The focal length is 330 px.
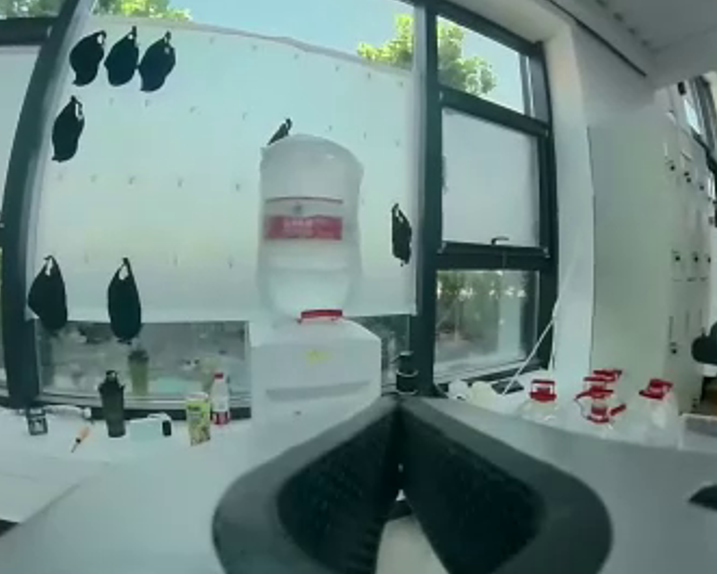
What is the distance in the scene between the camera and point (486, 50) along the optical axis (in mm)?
1658

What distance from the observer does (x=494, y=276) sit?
179.6 centimetres

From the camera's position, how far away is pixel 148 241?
1.206 meters

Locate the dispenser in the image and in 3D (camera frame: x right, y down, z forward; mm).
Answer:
(315, 364), at (-100, 180, 759)

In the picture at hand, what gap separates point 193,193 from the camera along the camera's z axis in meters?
1.243

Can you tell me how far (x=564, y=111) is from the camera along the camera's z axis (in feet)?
5.380

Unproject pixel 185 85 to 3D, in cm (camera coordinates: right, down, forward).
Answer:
(-77.2, -83.5, 117.1)

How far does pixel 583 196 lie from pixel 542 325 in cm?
84.6

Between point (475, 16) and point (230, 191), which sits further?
point (475, 16)

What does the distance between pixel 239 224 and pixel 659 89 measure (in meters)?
3.637

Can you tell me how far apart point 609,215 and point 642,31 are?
1.869 meters

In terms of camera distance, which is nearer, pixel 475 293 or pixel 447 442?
pixel 447 442

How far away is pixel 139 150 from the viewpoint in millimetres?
1151

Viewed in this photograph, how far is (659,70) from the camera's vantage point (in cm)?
179.0

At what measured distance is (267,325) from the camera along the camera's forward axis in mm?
833

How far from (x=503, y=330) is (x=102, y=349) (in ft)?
6.604

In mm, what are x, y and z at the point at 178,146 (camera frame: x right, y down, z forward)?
(-759, -557, 1200)

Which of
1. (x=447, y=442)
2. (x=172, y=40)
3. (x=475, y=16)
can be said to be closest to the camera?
(x=447, y=442)
